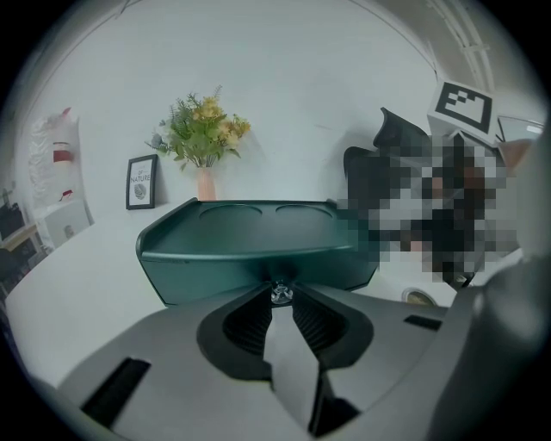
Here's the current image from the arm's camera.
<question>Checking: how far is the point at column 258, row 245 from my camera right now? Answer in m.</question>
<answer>0.103 m</answer>
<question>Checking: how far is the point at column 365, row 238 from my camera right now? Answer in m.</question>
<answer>0.130 m</answer>
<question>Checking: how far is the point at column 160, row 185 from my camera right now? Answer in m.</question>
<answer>0.397 m</answer>
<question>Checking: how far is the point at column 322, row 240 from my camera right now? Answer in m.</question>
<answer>0.119 m</answer>
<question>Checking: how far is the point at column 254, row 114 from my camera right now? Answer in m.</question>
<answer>0.384 m</answer>
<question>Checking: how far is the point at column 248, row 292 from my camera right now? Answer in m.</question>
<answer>0.085 m</answer>
